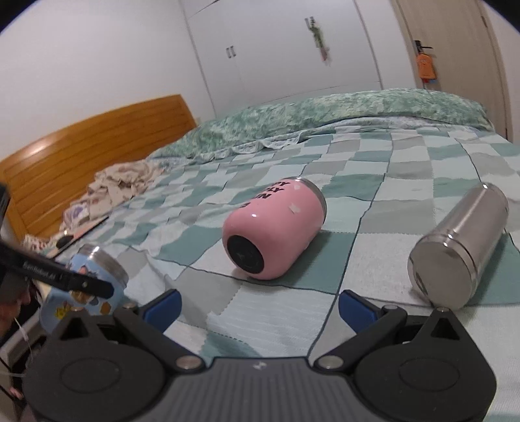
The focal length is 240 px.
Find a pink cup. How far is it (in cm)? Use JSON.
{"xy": [264, 235], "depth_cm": 21.8}
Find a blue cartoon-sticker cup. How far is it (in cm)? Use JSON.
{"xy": [91, 260], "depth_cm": 21.7}
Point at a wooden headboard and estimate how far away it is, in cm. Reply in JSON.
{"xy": [100, 142], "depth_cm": 133.9}
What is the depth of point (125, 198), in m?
1.01
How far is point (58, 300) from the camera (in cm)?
17.3
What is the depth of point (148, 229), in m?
0.50
